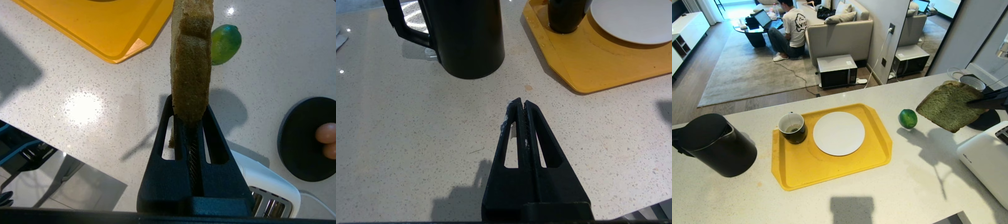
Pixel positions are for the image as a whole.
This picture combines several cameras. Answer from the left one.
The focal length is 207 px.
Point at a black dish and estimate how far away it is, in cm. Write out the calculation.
Position in the image: (299, 138)
Endpoints: (299, 178), (331, 99)
Size in pixels = √((331 − 299)² + (178 − 99)²) = 85 px
Real size ≈ 20.3 cm
Depth = focal length × real size / size in pixels = 207 × 20.3 / 85 = 49.4 cm
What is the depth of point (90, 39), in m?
0.386
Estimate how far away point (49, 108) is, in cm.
38.3
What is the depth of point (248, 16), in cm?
44.7
